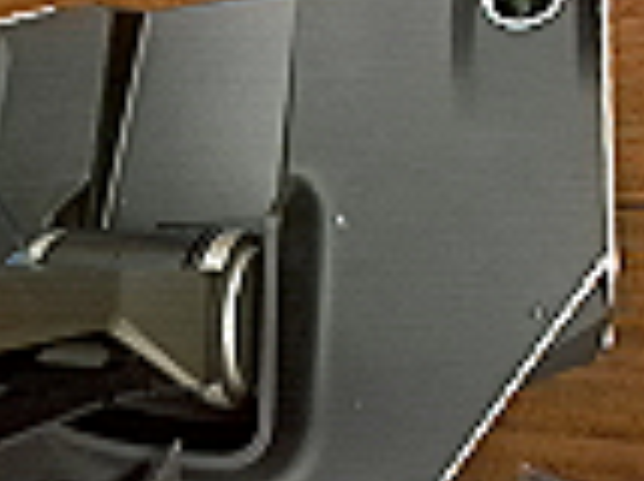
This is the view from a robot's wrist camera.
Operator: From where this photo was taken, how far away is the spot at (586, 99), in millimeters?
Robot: The spot at (586, 99) has a depth from the camera of 402 mm.
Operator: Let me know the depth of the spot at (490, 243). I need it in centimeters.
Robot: The spot at (490, 243) appears at a camera distance of 40.0 cm.
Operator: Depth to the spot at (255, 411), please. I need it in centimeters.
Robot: Relative to the camera, the spot at (255, 411) sits at a depth of 40.4 cm.
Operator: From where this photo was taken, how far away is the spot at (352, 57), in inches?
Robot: The spot at (352, 57) lies at roughly 17.7 in from the camera.
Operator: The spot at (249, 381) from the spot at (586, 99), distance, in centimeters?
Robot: Taking depth into account, the spot at (249, 381) and the spot at (586, 99) are 30.6 cm apart.
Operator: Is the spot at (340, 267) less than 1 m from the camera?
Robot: Yes
